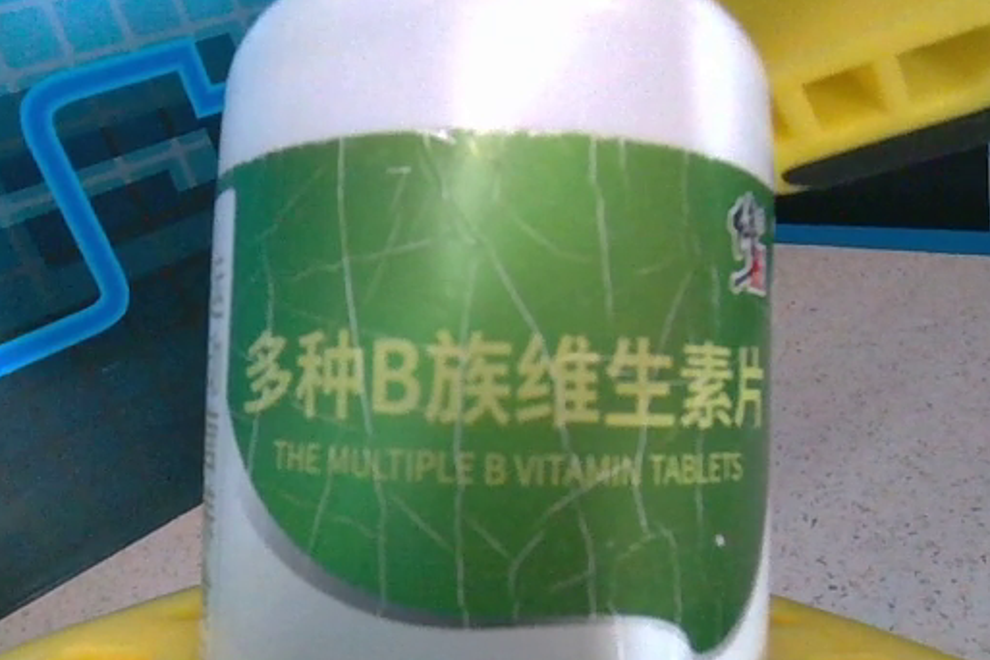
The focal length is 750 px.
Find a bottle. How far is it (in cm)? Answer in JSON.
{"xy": [489, 585], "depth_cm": 4.7}
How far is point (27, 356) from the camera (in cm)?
46.3
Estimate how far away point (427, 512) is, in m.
0.047
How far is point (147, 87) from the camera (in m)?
0.480
